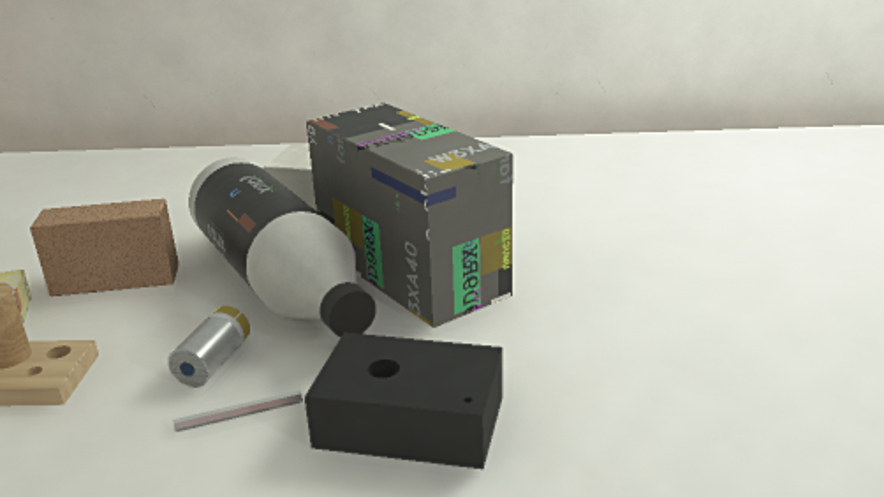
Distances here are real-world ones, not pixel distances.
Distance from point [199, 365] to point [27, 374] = 10 cm
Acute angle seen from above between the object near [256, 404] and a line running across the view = 20 deg
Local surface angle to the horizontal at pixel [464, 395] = 1 deg
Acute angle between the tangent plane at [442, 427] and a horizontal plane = 90 deg
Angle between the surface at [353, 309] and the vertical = 0 deg
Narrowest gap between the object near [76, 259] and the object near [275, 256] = 2 cm
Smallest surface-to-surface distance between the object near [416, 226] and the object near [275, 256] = 1 cm
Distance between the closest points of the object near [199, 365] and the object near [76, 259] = 9 cm
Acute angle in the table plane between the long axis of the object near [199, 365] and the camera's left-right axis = 74 deg
